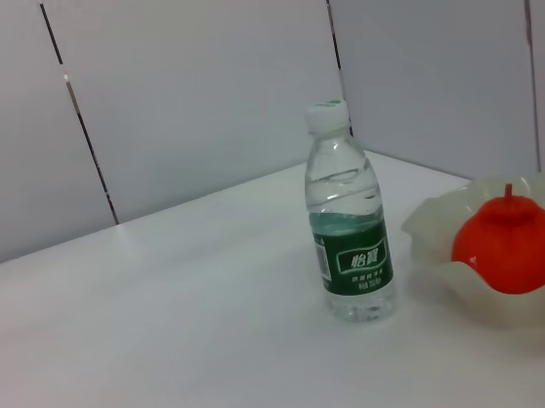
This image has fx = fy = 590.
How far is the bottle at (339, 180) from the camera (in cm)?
48.6
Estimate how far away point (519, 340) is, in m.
0.429
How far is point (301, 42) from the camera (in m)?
0.932
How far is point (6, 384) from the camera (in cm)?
53.1
